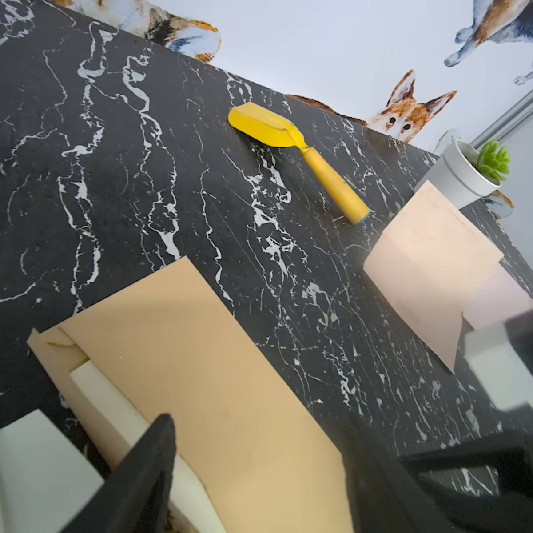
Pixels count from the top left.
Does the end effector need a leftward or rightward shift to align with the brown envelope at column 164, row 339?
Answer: left
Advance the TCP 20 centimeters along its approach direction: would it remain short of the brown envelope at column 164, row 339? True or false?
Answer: false
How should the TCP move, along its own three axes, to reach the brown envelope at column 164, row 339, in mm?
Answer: left by 62 millimeters, then down by 41 millimeters, then forward by 87 millimeters
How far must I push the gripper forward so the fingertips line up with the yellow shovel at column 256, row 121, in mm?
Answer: 309 millimeters
